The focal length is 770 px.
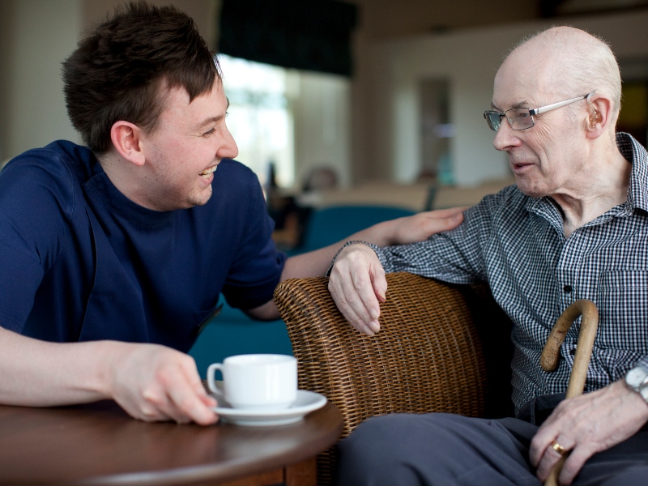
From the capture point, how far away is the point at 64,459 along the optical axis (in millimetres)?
733

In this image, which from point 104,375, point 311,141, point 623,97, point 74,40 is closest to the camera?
point 104,375

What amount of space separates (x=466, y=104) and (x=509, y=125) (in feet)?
24.8

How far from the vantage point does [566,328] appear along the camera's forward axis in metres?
1.20

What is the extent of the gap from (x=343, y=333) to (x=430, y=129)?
812 cm

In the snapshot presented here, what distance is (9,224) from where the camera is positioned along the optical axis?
3.62ft

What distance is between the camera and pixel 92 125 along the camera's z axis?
1289mm

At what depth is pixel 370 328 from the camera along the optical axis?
1.23 metres

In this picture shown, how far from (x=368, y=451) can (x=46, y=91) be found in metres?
5.14

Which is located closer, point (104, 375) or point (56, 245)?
point (104, 375)

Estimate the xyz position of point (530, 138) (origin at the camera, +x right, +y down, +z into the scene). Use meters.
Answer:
(0.37, -0.18, 1.35)

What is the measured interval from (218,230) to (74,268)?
0.31m

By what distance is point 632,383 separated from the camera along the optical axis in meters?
1.07

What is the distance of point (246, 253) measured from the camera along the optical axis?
5.14ft

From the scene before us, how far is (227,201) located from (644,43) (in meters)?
7.36

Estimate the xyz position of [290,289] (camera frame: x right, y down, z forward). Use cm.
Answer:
(-5, 8, 125)

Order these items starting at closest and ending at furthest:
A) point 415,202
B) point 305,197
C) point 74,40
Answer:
point 415,202
point 74,40
point 305,197

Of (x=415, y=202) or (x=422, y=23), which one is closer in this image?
(x=415, y=202)

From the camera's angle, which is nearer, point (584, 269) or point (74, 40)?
point (584, 269)

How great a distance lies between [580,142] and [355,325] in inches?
20.4

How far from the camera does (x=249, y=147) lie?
7900 millimetres

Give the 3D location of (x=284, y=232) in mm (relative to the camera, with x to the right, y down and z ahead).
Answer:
(-254, -65, 4950)

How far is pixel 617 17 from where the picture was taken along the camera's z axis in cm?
781
